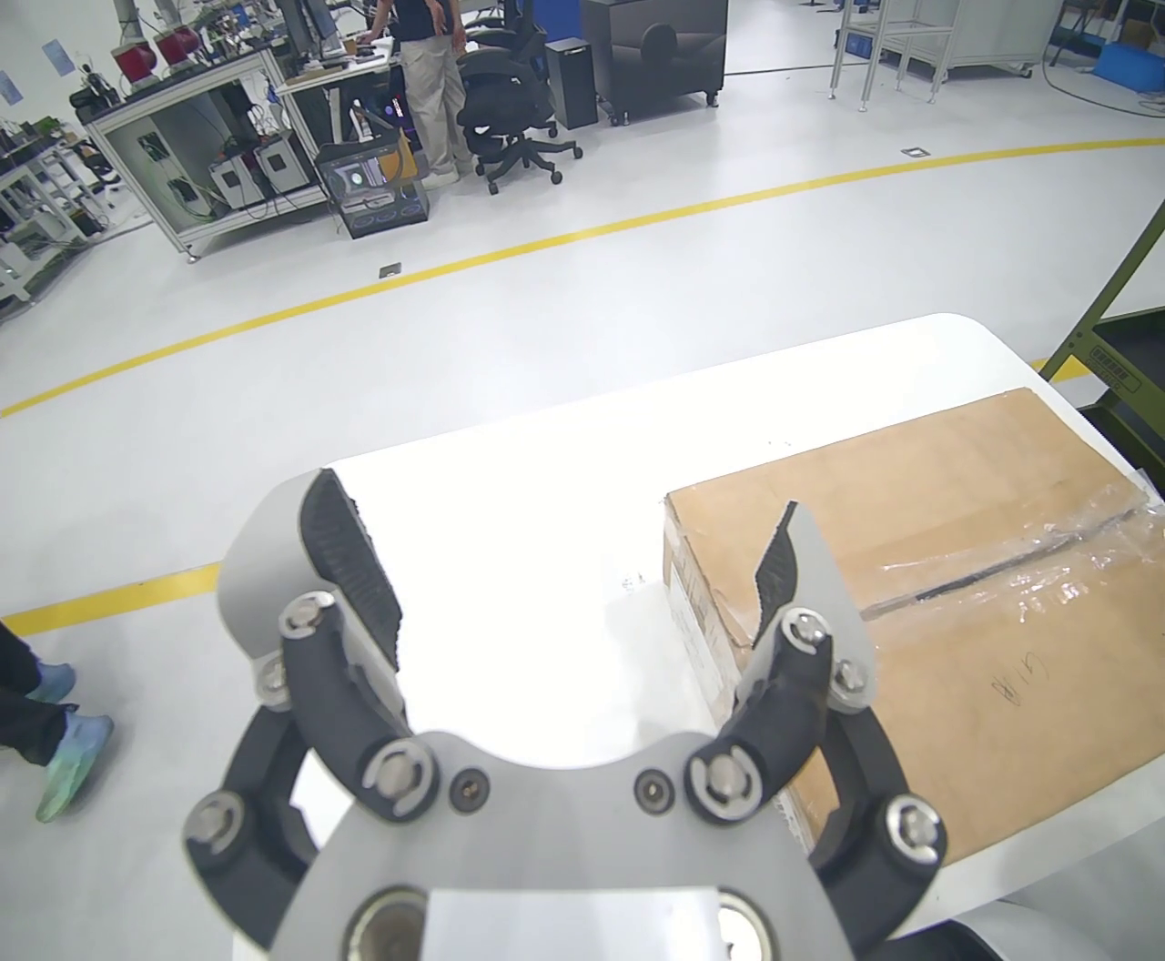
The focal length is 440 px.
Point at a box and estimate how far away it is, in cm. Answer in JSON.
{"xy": [1021, 689], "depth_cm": 21.8}
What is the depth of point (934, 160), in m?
2.114
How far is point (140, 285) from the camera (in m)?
2.544
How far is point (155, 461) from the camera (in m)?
1.611
